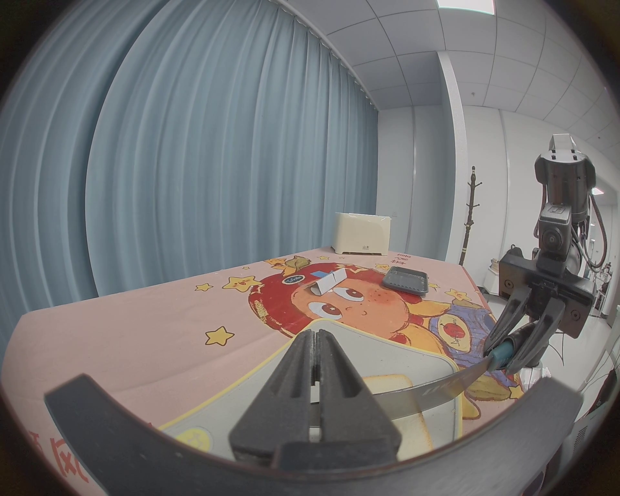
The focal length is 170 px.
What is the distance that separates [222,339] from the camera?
17.7cm

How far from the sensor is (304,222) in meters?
1.390

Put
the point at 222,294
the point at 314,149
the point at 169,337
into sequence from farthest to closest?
the point at 314,149, the point at 222,294, the point at 169,337

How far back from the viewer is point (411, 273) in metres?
0.432

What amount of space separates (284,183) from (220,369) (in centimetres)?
117.3

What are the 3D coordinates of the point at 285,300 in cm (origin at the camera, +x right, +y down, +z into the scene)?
(-4.2, 9.4, 29.0)

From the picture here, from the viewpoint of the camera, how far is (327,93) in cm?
129.0

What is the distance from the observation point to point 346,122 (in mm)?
1636

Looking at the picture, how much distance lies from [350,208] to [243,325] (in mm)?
1959

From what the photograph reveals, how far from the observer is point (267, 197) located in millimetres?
1064

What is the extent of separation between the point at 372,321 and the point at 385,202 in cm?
282.4

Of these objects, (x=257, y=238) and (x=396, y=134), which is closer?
(x=257, y=238)

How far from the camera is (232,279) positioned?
357 mm

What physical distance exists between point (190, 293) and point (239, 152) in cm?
85.7

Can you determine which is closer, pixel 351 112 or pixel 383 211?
pixel 351 112

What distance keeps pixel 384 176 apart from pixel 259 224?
2446 mm

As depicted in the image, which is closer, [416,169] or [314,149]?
[314,149]

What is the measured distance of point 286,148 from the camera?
1086 millimetres

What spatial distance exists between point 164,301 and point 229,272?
17.4 centimetres

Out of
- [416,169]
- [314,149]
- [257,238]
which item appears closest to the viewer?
[257,238]

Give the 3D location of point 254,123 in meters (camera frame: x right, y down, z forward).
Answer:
(-0.330, -0.743, 0.837)

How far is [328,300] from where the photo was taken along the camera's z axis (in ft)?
0.976

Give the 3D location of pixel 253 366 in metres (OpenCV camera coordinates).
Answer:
(-0.058, 0.123, 0.146)
